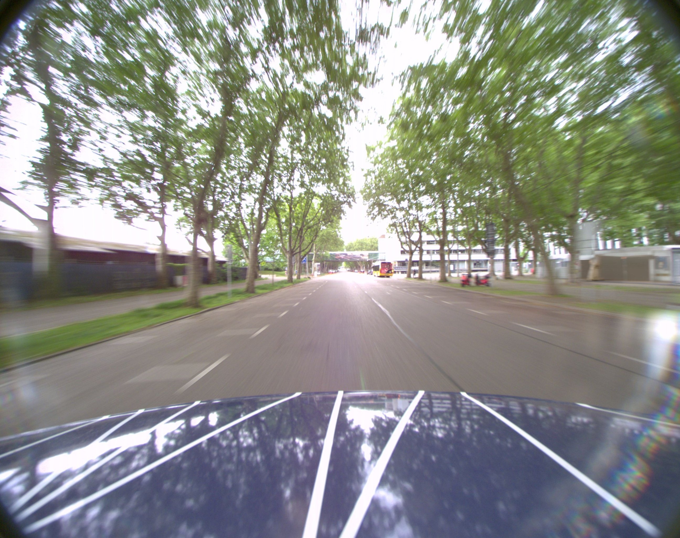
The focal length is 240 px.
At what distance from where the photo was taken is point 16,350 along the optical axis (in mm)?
5521

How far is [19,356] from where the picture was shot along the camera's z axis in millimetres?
5440

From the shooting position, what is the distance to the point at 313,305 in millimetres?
11641

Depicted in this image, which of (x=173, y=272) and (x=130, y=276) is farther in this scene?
(x=173, y=272)

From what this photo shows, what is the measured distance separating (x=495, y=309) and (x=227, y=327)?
10557mm

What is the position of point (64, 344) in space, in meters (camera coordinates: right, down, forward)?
(-7.46, 1.96, 6.45)

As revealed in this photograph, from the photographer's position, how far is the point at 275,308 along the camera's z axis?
11.3 metres

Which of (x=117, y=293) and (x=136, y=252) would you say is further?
(x=136, y=252)

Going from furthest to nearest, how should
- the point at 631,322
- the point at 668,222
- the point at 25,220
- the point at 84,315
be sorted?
the point at 668,222
the point at 25,220
the point at 84,315
the point at 631,322

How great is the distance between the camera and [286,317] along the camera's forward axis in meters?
8.73

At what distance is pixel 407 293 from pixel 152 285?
66.4 feet

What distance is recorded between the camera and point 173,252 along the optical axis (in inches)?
1187

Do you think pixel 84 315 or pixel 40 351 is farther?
pixel 84 315

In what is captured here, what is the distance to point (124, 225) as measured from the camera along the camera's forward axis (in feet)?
60.6

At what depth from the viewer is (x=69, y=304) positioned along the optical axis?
11690 millimetres

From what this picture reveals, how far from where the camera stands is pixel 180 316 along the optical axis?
10.3 metres

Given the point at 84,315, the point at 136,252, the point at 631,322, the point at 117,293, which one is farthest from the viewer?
the point at 136,252

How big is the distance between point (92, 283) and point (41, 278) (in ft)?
11.5

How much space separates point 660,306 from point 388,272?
3557cm

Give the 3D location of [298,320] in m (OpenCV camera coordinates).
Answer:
(-1.47, 1.66, 8.17)

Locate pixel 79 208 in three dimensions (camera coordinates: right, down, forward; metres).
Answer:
(-21.33, -5.14, 19.45)

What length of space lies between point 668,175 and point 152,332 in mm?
29851

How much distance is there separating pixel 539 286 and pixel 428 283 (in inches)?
394
